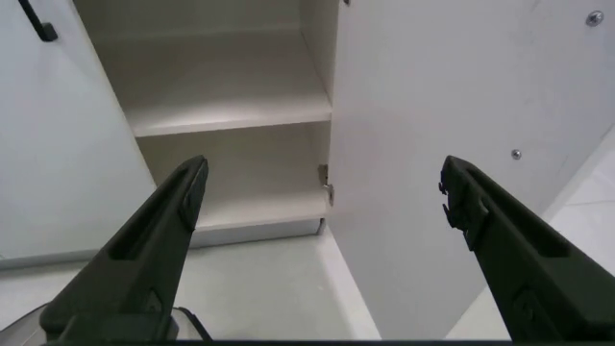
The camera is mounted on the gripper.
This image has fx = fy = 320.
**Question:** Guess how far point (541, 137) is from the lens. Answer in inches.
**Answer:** I'd say 8.0 inches.

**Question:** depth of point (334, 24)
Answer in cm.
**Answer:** Approximately 48.7 centimeters.

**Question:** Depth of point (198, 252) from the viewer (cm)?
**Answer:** 82.5 centimeters, roughly.

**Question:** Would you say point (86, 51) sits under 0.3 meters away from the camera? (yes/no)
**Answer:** no

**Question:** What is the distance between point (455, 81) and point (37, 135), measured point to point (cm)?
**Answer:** 61.9 centimeters or so.

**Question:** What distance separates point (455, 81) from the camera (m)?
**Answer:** The depth is 0.266 meters.

